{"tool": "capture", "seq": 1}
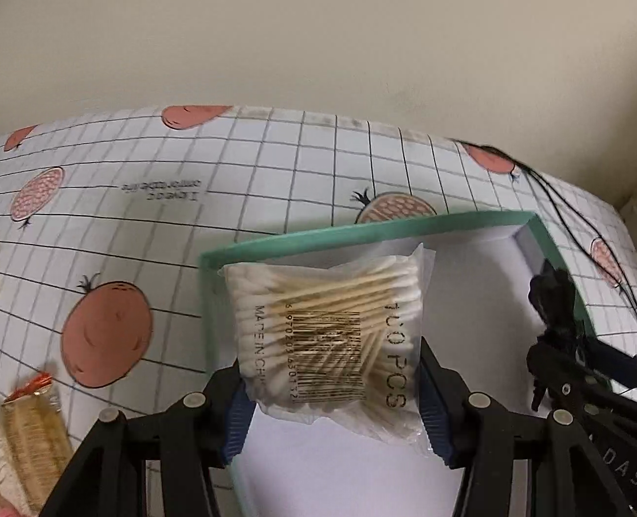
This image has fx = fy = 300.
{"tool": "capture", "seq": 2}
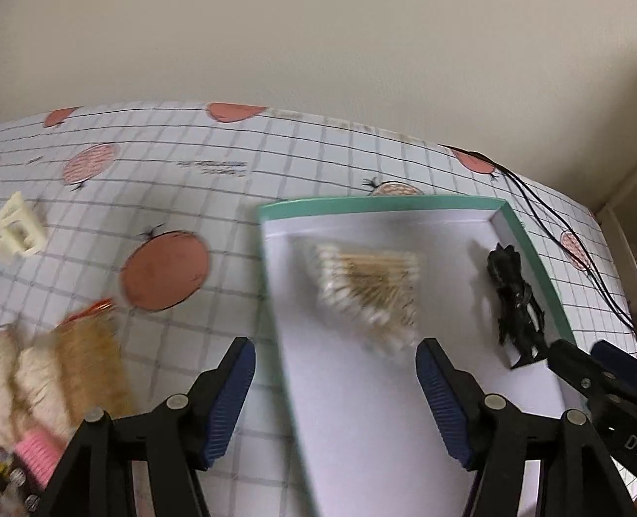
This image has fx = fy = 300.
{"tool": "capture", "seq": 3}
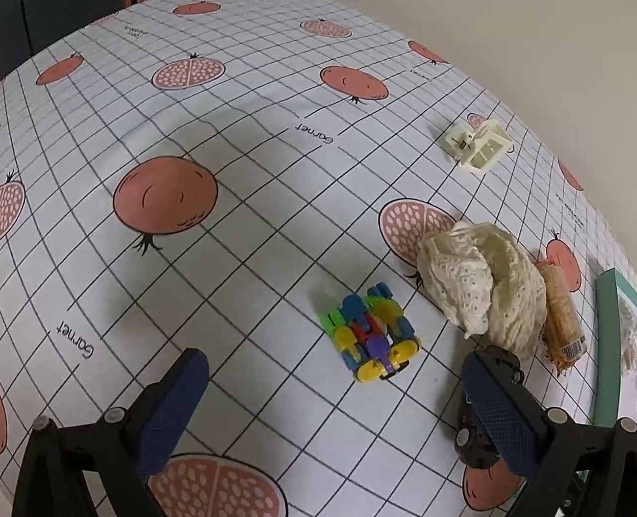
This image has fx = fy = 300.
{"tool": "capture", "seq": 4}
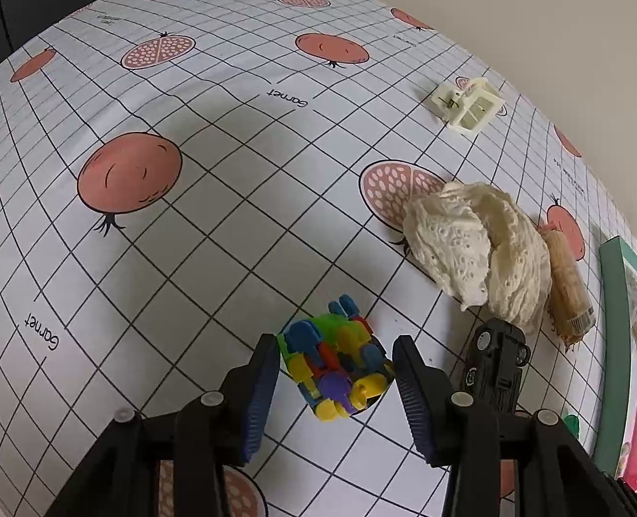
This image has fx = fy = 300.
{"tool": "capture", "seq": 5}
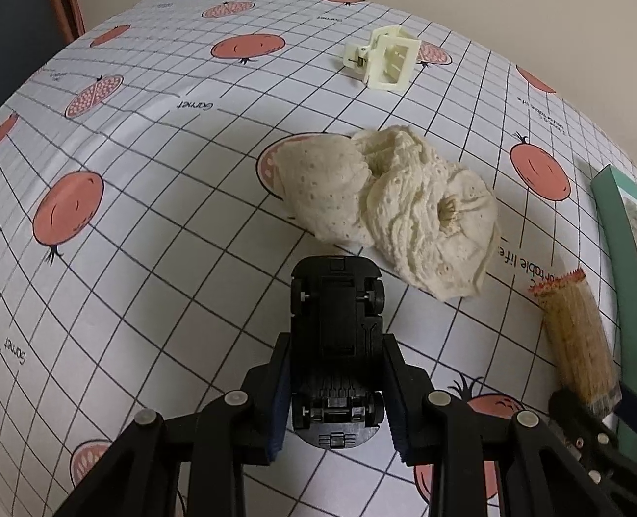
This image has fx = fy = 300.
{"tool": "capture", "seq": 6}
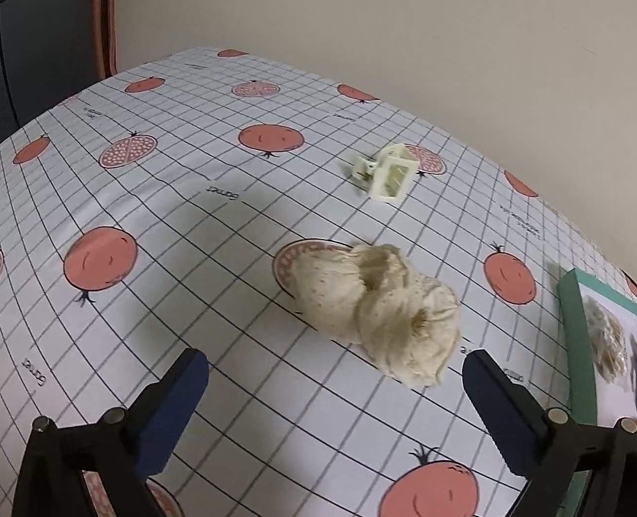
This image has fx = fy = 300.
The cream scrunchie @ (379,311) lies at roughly 155 mm from the camera.
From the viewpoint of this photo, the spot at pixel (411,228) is 258 mm away.
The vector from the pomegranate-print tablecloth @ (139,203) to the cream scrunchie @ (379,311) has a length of 213 mm.
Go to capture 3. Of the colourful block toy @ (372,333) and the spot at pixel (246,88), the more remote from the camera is the spot at pixel (246,88).
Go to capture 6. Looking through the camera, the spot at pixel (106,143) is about 270 mm away.
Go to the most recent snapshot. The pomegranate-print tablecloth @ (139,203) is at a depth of 225 mm.
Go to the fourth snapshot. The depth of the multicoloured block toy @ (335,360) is 101 mm.
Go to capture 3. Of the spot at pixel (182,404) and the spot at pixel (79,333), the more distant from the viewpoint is the spot at pixel (79,333).
